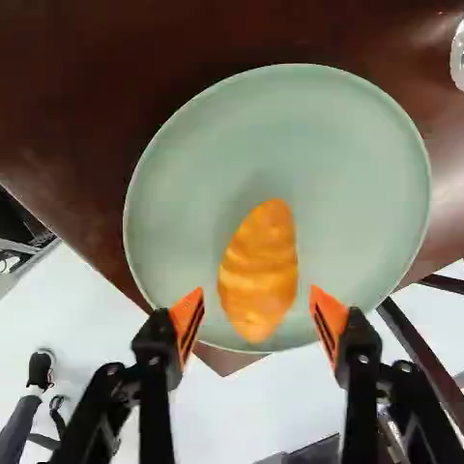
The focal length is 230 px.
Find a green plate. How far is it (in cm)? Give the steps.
Position in the image: (354, 145)
Edges: (137, 284), (416, 128)
Size in pixels = sqrt((416 - 137)**2 + (284 - 128)**2) = 320 px
Real size ~ 24.5 cm
Distance = focal length * real size / size in pixels = 230 * 24.5 / 320 = 17.6 cm
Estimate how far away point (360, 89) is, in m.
0.15
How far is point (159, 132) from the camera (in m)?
0.14
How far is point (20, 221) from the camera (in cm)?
57.4
